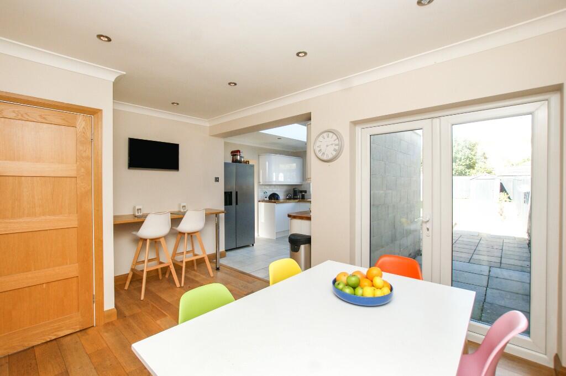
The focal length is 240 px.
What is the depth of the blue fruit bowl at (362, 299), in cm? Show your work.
Edges: (332, 289), (392, 297)
Real size ≈ 33.8 cm
Size in pixels = √((392 - 332)² + (297 - 289)²) = 61 px
Depth = focal length · real size / size in pixels = 240 · 33.8 / 61 = 133.0 cm
